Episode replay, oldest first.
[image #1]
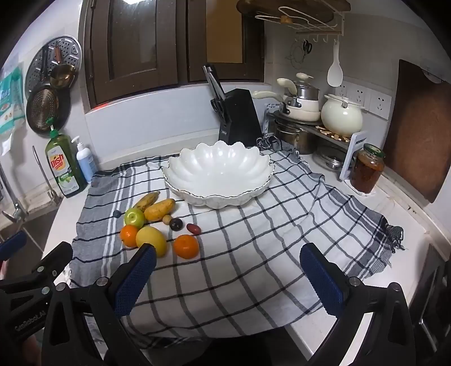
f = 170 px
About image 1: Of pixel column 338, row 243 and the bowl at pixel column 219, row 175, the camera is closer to pixel column 338, row 243.
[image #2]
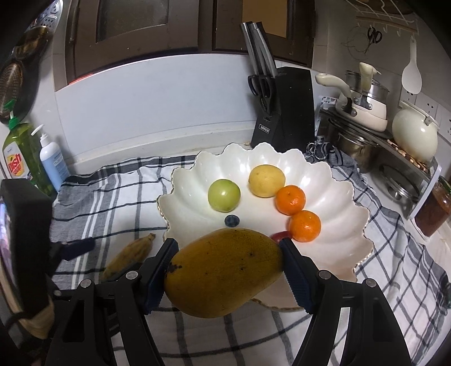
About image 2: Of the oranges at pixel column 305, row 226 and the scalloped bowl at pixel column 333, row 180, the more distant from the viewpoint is the scalloped bowl.
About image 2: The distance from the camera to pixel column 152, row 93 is 32.2 centimeters.
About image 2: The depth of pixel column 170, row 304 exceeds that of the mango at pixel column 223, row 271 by 8.3 centimeters.
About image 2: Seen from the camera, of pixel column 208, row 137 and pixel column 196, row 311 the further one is pixel column 208, row 137.
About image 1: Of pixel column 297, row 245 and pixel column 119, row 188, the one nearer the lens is pixel column 297, row 245.
